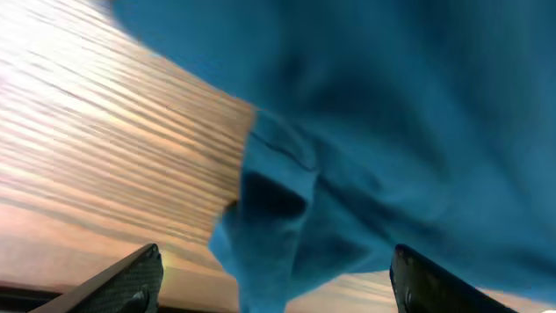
Q: please estimate depth for the spot at [302, 300]
A: approx. 305 mm
Q: So is the spot at [218, 294] further from the camera than 640 mm, would you say? Answer yes or no.
A: no
Q: what depth is the spot at [545, 243] at
A: approx. 229 mm
Q: Compare the spot at [373, 92] with the spot at [208, 17]: which one is closer to the camera?
A: the spot at [208, 17]
